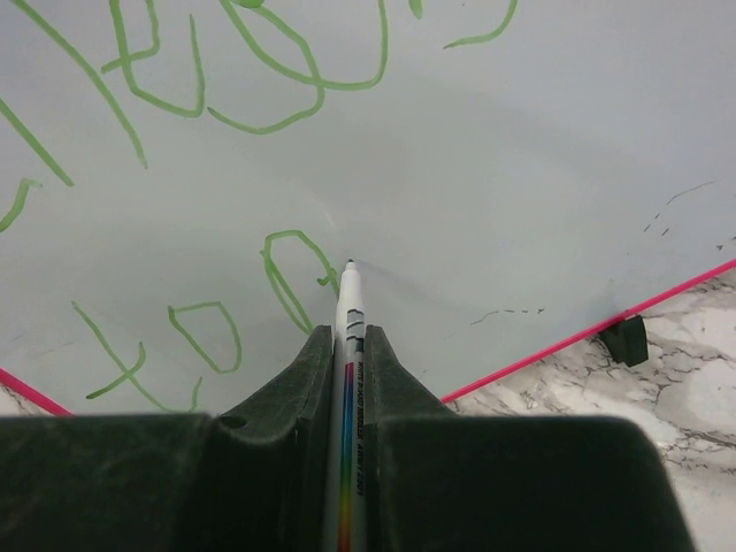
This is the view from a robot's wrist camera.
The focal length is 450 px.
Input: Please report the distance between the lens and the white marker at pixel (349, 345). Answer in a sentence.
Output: The white marker at pixel (349, 345) sits 0.138 meters from the camera.
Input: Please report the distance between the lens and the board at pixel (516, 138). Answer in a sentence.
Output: The board at pixel (516, 138) sits 0.186 meters from the camera.
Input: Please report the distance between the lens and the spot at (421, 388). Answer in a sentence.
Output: The spot at (421, 388) sits 0.097 meters from the camera.
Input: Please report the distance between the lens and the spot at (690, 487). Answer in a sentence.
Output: The spot at (690, 487) sits 0.260 meters from the camera.
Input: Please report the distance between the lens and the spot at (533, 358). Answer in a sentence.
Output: The spot at (533, 358) sits 0.278 meters from the camera.
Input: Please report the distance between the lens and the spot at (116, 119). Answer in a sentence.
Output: The spot at (116, 119) sits 0.144 meters from the camera.
